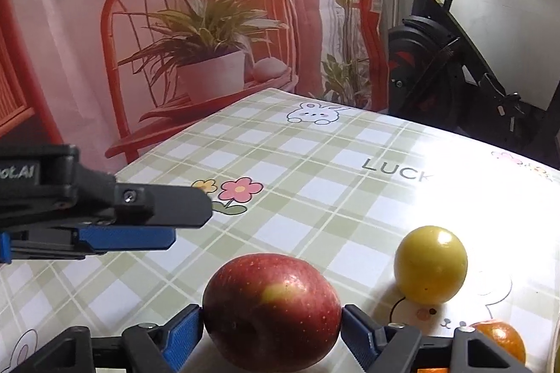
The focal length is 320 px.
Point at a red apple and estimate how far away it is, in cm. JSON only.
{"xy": [271, 317], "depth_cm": 11.5}
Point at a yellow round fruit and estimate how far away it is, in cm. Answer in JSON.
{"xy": [430, 264], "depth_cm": 15.3}
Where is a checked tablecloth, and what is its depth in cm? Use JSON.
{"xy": [315, 189], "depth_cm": 27.6}
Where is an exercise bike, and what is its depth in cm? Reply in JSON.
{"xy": [465, 62], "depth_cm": 76.2}
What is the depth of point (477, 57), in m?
0.711
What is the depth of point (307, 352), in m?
0.116
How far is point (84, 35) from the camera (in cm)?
39.0
